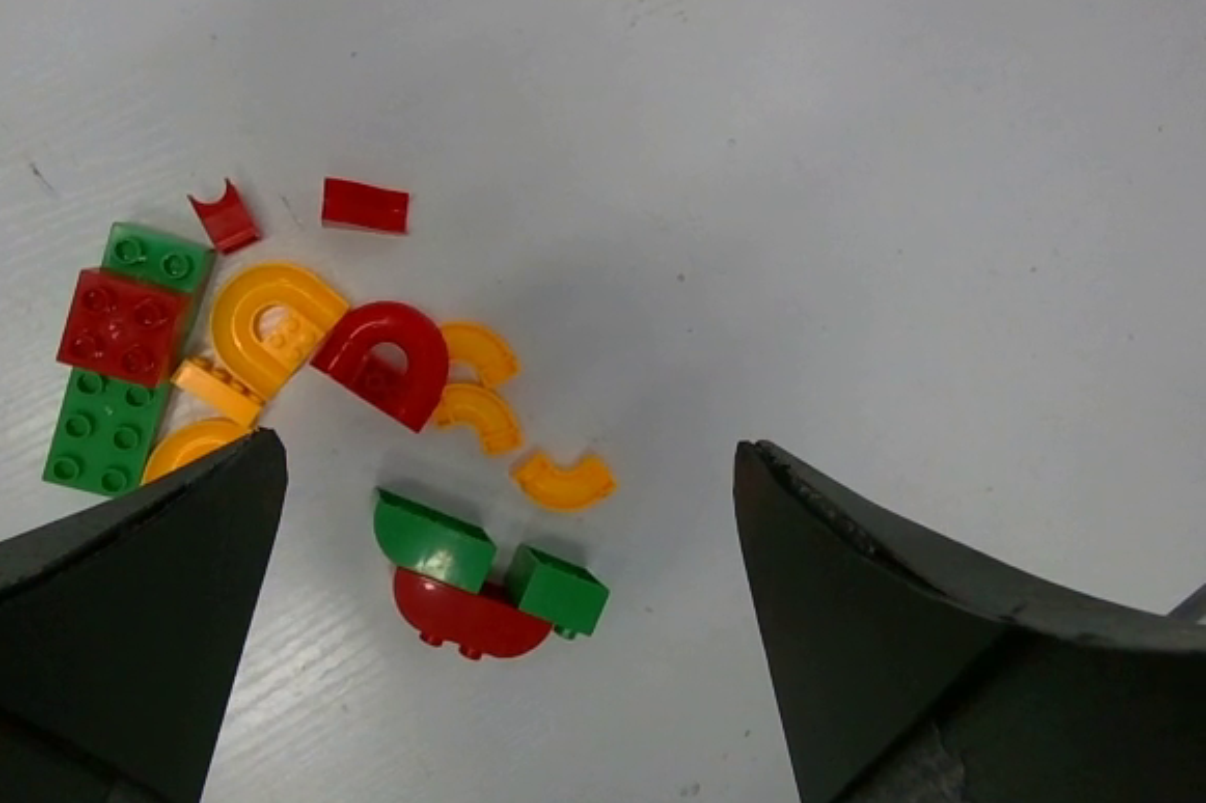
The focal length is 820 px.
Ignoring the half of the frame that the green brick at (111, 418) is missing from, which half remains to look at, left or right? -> left
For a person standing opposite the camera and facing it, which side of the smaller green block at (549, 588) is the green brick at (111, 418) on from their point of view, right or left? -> right
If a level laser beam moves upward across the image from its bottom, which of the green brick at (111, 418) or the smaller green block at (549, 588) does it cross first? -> the smaller green block
